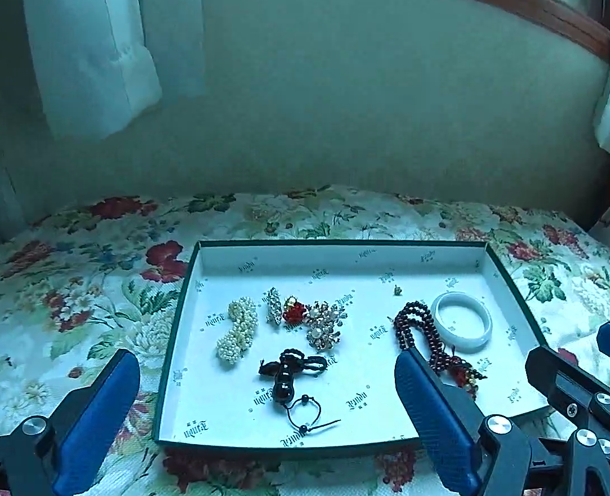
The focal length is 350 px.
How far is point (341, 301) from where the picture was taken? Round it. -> Close to 34 cm.
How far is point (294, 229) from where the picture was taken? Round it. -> Close to 43 cm.
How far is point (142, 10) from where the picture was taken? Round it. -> Close to 30 cm.
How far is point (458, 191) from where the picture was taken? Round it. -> Close to 62 cm.
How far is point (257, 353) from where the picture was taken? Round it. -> Close to 28 cm.
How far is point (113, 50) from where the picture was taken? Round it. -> Close to 27 cm.
